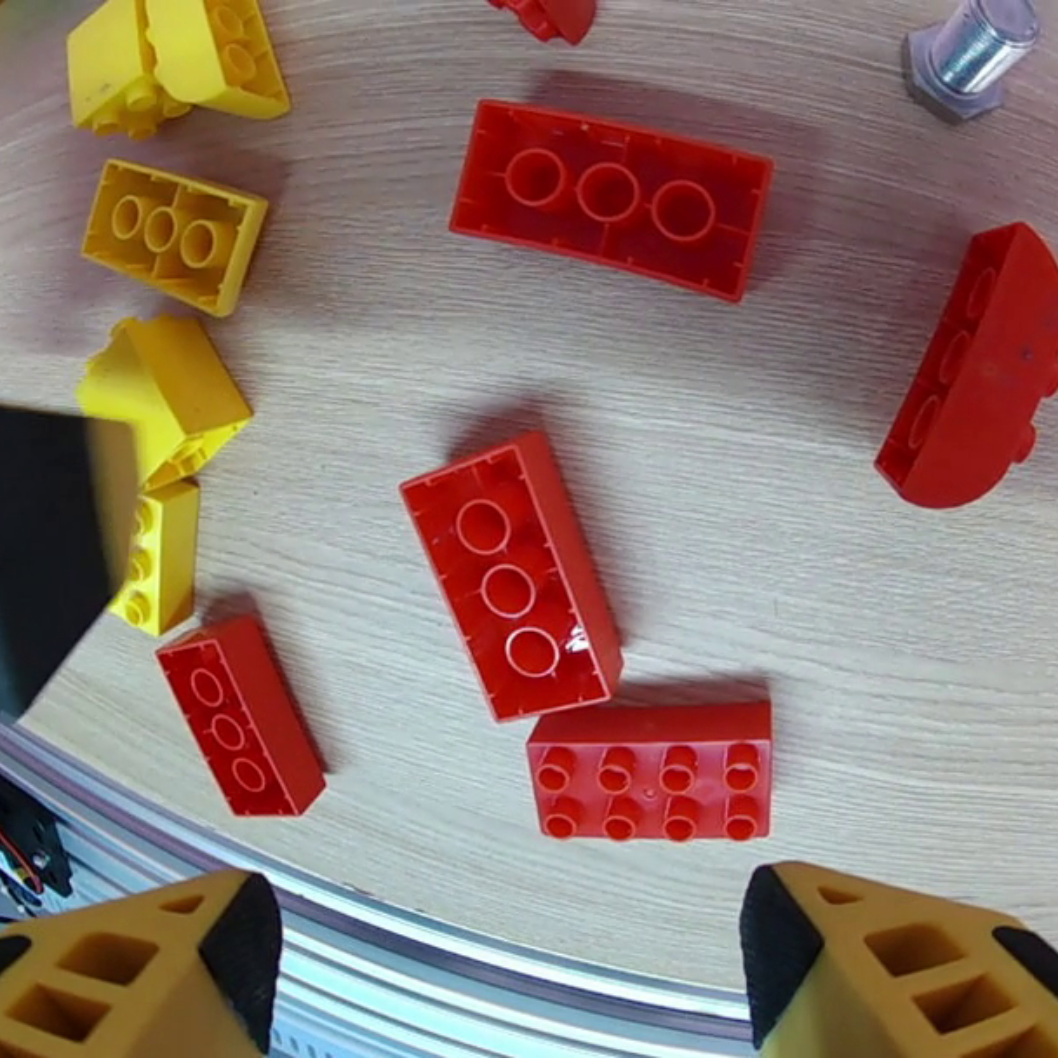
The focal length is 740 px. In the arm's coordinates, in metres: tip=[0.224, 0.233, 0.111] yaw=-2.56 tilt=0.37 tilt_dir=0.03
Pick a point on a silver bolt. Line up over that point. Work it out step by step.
Silver bolt: at (957, 60)
Going straight down, the gripper lands at: (639, 630)
Gap right in the image ~ 0.072 m
Gap up in the image ~ 0.141 m
Image right, in the arm's axes = (cos(yaw), sin(yaw)) = (cos(-2.56), sin(-2.56)) = (-0.836, -0.549)
Image up, in the arm's axes = (-sin(yaw), cos(yaw)) = (0.549, -0.836)
Move = gap right * image right + gap up * image up = 0.072 * (-0.836, -0.549) + 0.141 * (0.549, -0.836) = (0.017, -0.157) m
Target = tip + move = (0.224, 0.233) + (0.017, -0.157) = (0.241, 0.076) m
Length of the move = sqrt(0.017**2 + (-0.157)**2) = 0.158 m
Lined up to begin with (within 0.02 m)? 0.158 >= 0.02, so no
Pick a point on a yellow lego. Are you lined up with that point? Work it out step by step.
Yellow lego: at (180, 234)
Going straight down, the gripper lands at: (639, 630)
Gap right in the image ~ -0.119 m
Gap up in the image ~ 0.106 m
Image right, in the arm's axes = (cos(yaw), sin(yaw)) = (cos(-2.56), sin(-2.56)) = (-0.836, -0.549)
Image up, in the arm's axes = (-sin(yaw), cos(yaw)) = (0.549, -0.836)
Move = gap right * image right + gap up * image up = -0.119 * (-0.836, -0.549) + 0.106 * (0.549, -0.836) = (0.158, -0.023) m
Target = tip + move = (0.224, 0.233) + (0.158, -0.023) = (0.382, 0.210) m
Length of the move = sqrt(0.158**2 + (-0.023)**2) = 0.160 m
Lined up (within 0.02 m)? 0.160 >= 0.02, so no
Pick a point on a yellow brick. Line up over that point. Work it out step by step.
Yellow brick: at (155, 601)
Going straight down, the gripper lands at: (639, 630)
Gap right in the image ~ -0.146 m
Gap up in the image ~ -0.003 m
Image right, in the arm's axes = (cos(yaw), sin(yaw)) = (cos(-2.56), sin(-2.56)) = (-0.836, -0.549)
Image up, in the arm's axes = (-sin(yaw), cos(yaw)) = (0.549, -0.836)
Move = gap right * image right + gap up * image up = -0.146 * (-0.836, -0.549) + (-0.003) * (0.549, -0.836) = (0.120, 0.083) m
Target = tip + move = (0.224, 0.233) + (0.120, 0.083) = (0.344, 0.316) m
Length of the move = sqrt(0.120**2 + 0.083**2) = 0.146 m
Lined up to begin with (within 0.02 m)? 0.146 >= 0.02, so no
